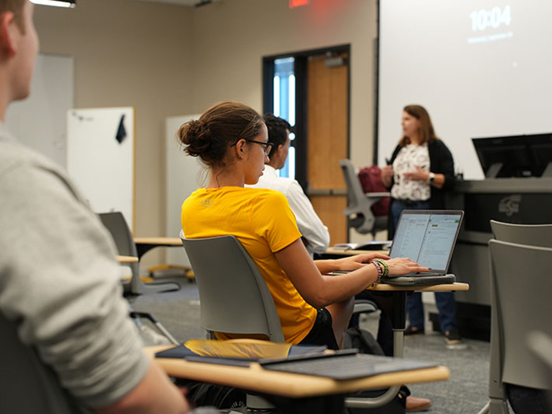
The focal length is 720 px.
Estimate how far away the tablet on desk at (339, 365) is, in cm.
106.3
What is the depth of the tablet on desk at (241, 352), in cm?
123.2
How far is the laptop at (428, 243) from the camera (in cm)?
249.6
